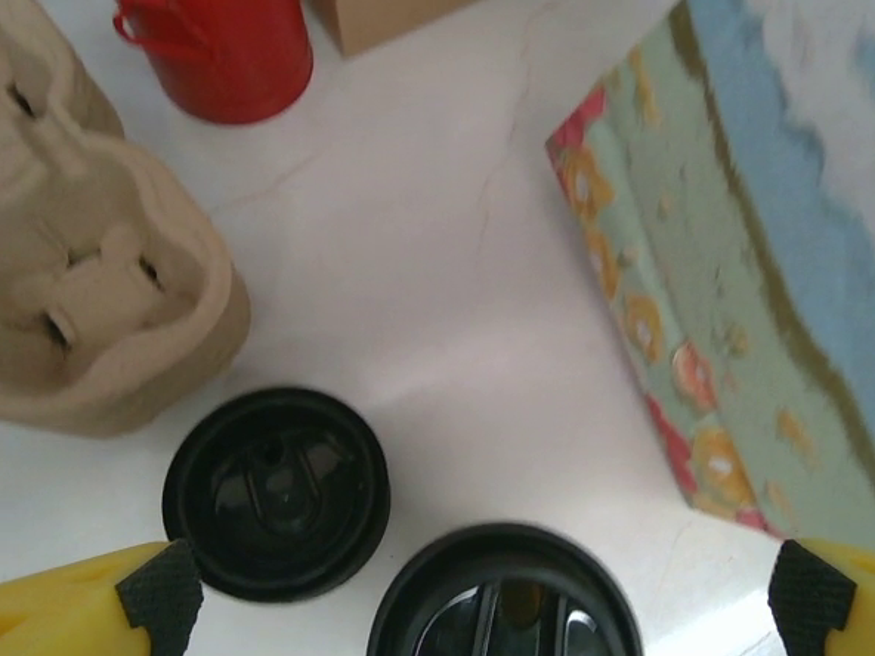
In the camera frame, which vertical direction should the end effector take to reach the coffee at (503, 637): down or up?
down
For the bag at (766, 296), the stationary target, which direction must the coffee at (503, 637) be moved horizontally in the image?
right
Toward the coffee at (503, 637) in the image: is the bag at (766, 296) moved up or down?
down
